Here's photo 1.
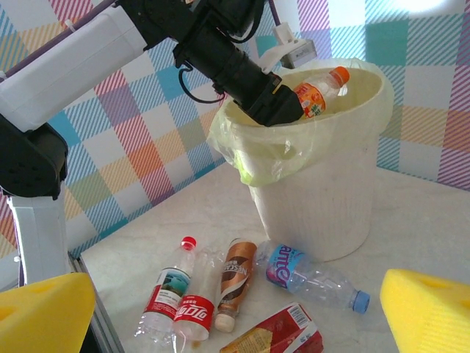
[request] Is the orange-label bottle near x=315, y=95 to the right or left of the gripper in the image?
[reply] right
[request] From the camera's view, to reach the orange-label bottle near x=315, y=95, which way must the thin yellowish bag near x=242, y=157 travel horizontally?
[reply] right
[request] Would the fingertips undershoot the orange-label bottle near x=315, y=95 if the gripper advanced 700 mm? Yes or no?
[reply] no
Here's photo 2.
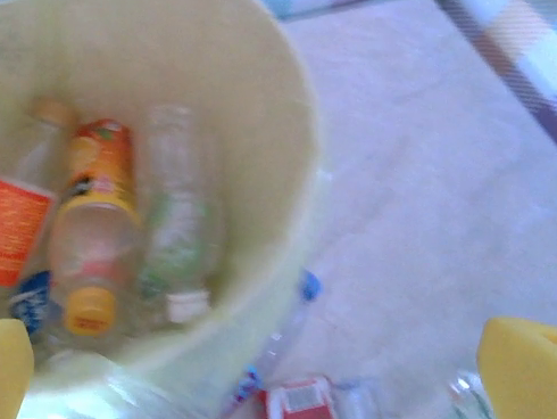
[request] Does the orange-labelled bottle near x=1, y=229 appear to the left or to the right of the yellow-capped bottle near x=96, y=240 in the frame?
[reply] left
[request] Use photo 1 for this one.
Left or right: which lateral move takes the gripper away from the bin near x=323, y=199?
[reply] left
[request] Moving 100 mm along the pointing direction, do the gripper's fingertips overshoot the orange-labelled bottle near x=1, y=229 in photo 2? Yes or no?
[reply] no
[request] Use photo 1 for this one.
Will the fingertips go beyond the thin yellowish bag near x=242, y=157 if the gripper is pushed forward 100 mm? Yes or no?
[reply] no
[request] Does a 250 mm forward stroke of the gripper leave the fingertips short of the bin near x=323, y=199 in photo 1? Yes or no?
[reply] yes
